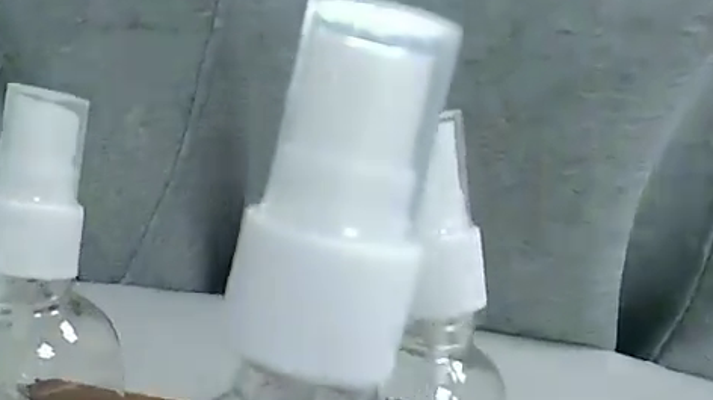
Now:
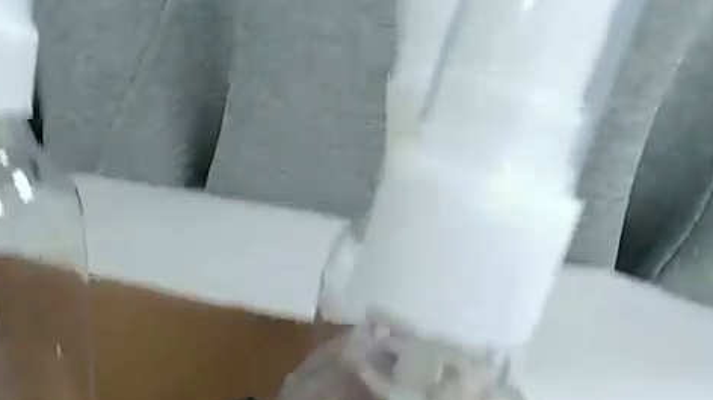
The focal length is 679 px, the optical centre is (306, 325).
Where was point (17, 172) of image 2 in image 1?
[64, 323]
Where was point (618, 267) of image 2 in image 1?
[619, 350]
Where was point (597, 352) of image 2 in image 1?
out of view
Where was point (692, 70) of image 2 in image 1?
[666, 171]
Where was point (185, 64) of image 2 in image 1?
[203, 189]
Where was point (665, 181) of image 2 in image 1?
[654, 271]
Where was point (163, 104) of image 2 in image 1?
[184, 225]
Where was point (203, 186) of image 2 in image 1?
[222, 295]
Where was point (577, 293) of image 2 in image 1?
[581, 379]
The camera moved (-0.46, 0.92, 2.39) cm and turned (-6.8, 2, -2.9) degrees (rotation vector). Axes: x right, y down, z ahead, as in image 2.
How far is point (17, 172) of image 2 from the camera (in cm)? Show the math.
In image 1: (64, 323)
Lens distortion: small
With the camera's turn undone = (64, 323) rotated by (6.8, -2, 2.9) degrees = (37, 228)
Disparity in y = 228 - 172 = 56 px
Pixels from centre = 228 - 325 = -97 px
Depth = (focal length * move down - pixels from centre * move ahead) / disparity = (679 * 0.92 - (-97) * 2.39) / 56 = (624.68 - (-231.83)) / 56 = 856.51 / 56 = 15.3 cm
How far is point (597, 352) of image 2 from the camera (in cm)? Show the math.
In image 1: out of view, so can't triangulate
Depth ≈ 31.7 cm
